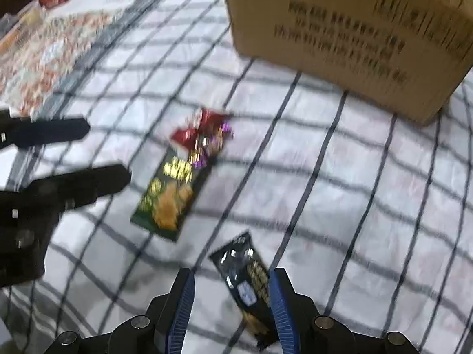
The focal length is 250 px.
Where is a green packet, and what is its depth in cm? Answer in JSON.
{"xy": [174, 186], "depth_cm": 22.2}
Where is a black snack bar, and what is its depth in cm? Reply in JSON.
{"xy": [238, 262], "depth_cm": 20.1}
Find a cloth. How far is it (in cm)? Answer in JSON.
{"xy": [387, 219], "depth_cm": 19.7}
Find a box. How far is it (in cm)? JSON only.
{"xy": [349, 10], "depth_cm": 13.6}
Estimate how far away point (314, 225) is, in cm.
20.8
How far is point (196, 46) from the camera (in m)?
0.282
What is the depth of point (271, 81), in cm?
25.0
